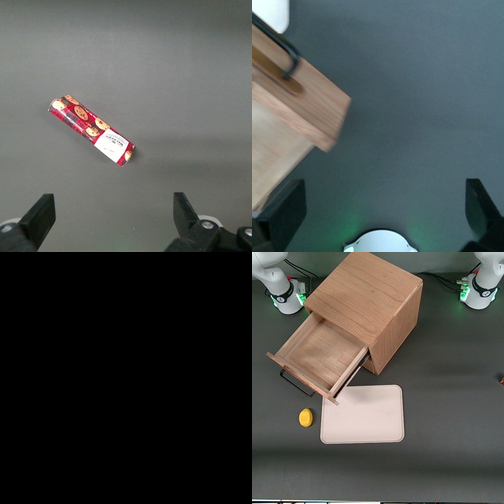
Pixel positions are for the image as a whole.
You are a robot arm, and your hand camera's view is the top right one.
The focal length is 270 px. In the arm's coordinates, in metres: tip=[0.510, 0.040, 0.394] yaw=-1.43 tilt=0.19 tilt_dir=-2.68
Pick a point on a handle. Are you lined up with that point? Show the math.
Handle: pixel (254, 20)
Where the gripper would land: (383, 55)
Gap right in the picture ≈ -0.116 m
Gap up in the picture ≈ 0.086 m
Picture right, in the arm's axes = (cos(yaw), sin(yaw)) = (cos(-1.43), sin(-1.43)) = (0.140, -0.990)
Picture up, in the arm's axes = (-sin(yaw), cos(yaw)) = (0.990, 0.140)
Move = gap right · picture right + gap up · picture up = -0.116 · (0.140, -0.990) + 0.086 · (0.990, 0.140) = (0.069, 0.127) m
New position = tip + move = (0.510, 0.040) + (0.069, 0.127) = (0.579, 0.167) m
Length of the move = √(0.069² + 0.127²) = 0.145 m
Lined up (within 0.02 m)? 0.145 ≥ 0.02, so no
